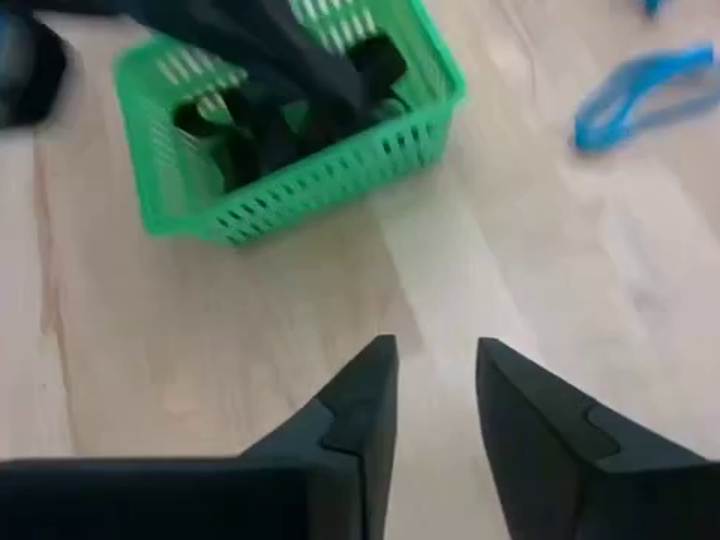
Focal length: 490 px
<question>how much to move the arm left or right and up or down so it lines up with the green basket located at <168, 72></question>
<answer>left by 13.2 cm and up by 6.5 cm</answer>
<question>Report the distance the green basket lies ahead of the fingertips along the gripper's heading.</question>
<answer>18.2 cm</answer>
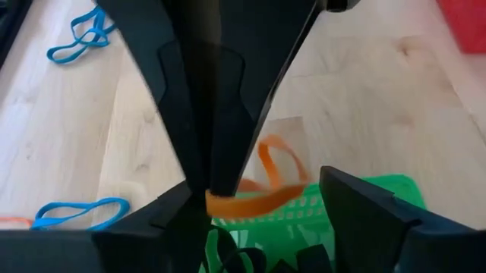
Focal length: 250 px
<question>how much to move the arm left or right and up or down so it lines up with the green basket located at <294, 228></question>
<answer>right by 2.4 cm and down by 6.0 cm</answer>
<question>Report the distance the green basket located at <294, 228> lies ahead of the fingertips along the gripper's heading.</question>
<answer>4.1 cm</answer>
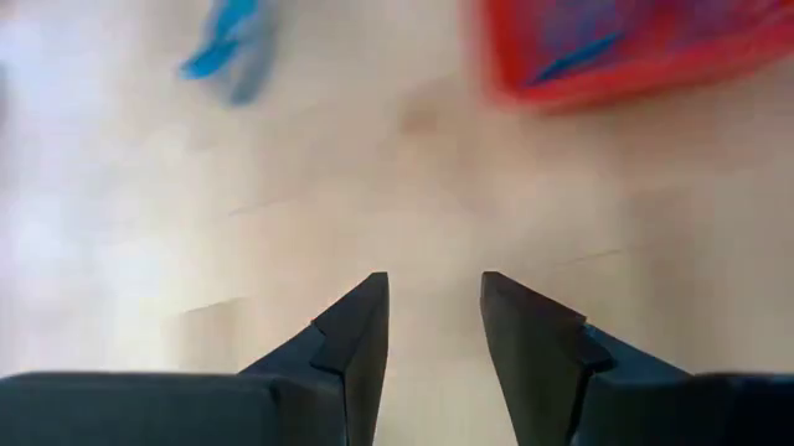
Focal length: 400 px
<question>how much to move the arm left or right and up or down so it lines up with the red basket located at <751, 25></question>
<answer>right by 12.5 cm and up by 7.6 cm</answer>
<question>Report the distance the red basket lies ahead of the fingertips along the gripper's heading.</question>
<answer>7.5 cm</answer>
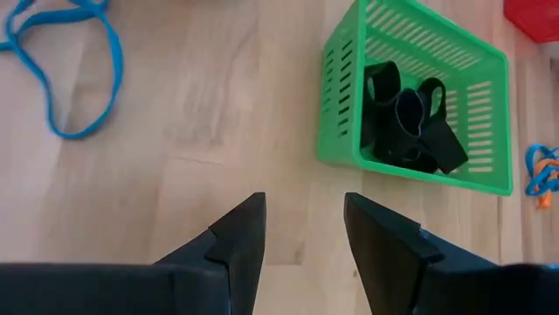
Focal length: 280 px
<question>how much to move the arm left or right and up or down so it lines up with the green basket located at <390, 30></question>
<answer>right by 6.6 cm and up by 7.4 cm</answer>
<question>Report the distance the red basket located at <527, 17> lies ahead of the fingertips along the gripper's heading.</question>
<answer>28.3 cm</answer>
